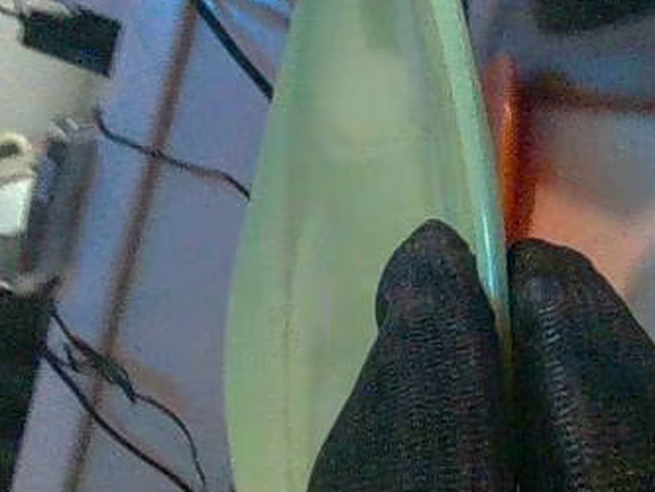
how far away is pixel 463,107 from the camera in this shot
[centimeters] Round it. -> 10 cm.
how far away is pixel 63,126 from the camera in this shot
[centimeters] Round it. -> 55 cm.
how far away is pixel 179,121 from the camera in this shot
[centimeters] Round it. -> 57 cm.
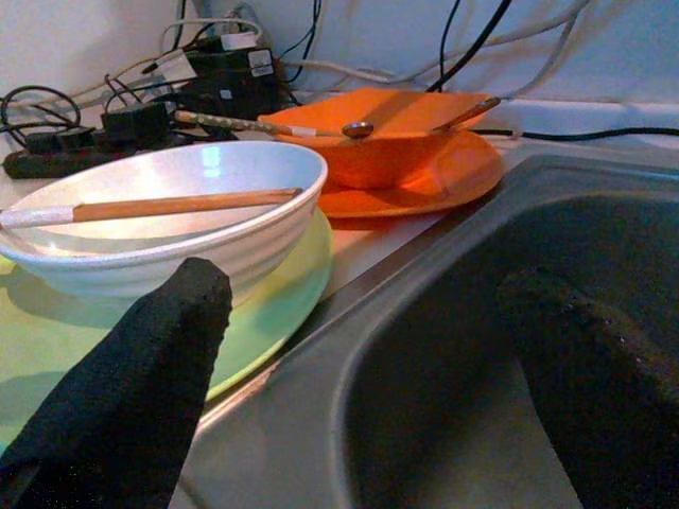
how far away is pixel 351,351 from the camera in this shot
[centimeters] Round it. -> 20 cm.
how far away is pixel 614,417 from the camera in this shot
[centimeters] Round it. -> 7 cm.
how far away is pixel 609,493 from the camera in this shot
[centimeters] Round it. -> 7 cm.
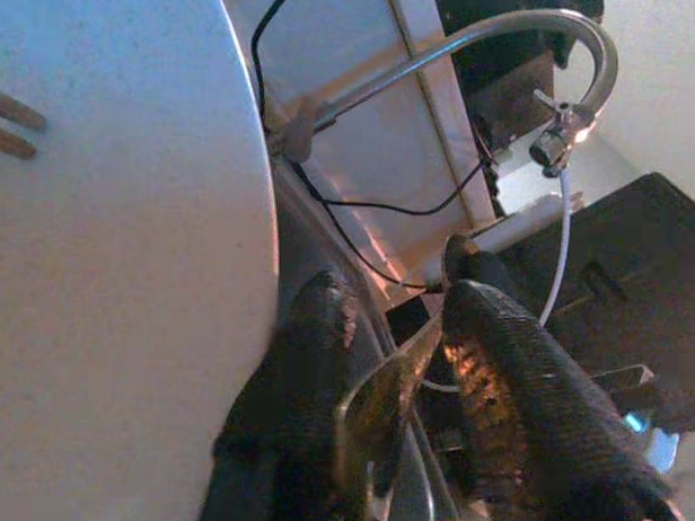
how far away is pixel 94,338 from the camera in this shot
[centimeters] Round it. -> 10 cm.
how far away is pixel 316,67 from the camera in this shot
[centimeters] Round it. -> 51 cm.
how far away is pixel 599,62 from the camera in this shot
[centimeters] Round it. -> 39 cm.
